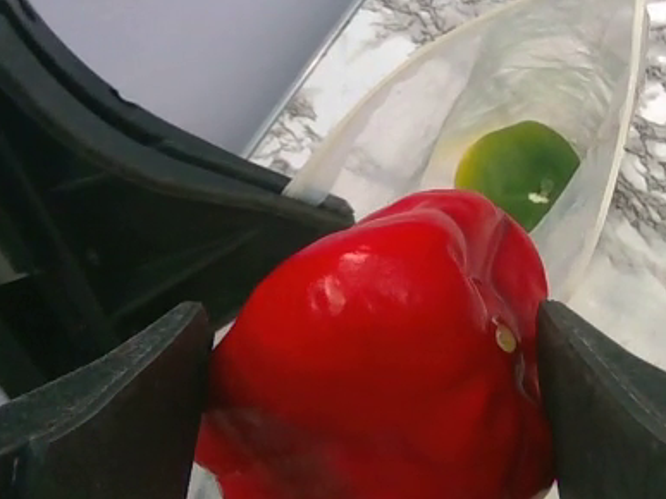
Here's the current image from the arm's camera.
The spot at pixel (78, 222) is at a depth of 17.8 centimetres.
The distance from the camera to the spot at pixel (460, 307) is 11.5 centimetres.
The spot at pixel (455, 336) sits 11.5 centimetres from the camera.
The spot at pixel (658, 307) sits 35.3 centimetres from the camera.
